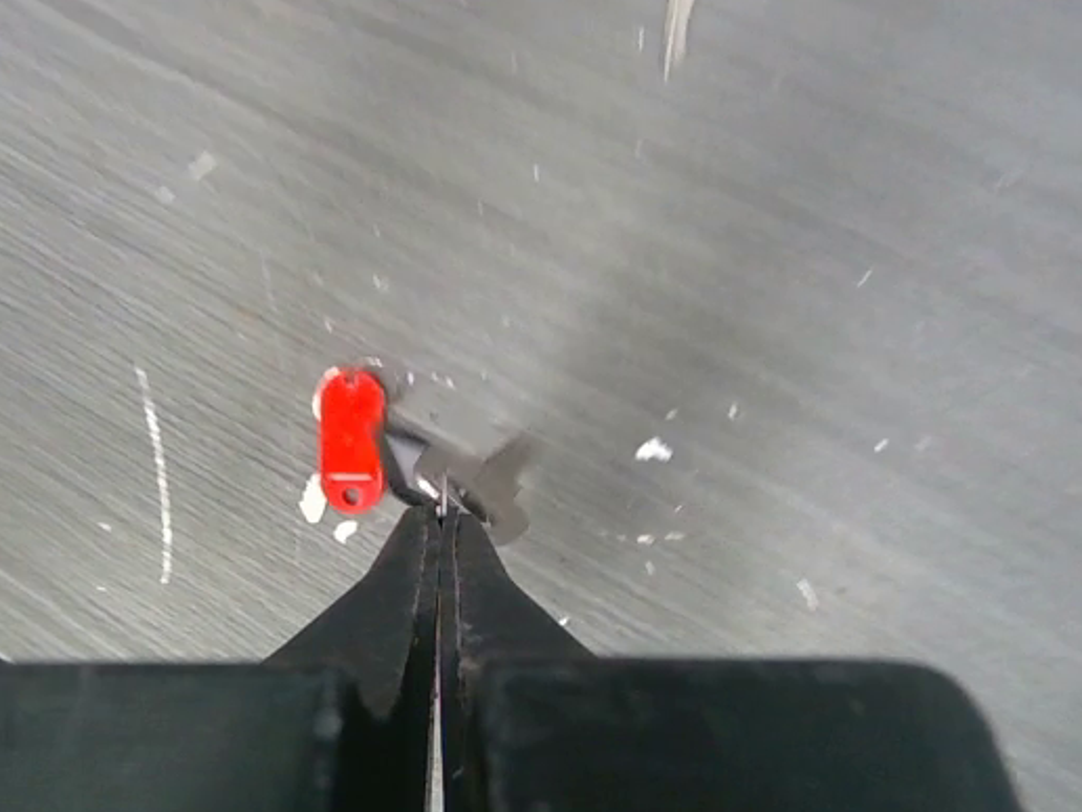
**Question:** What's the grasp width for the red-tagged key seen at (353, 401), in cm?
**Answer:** 2.0 cm

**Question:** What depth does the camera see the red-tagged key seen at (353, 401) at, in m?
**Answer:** 0.274 m

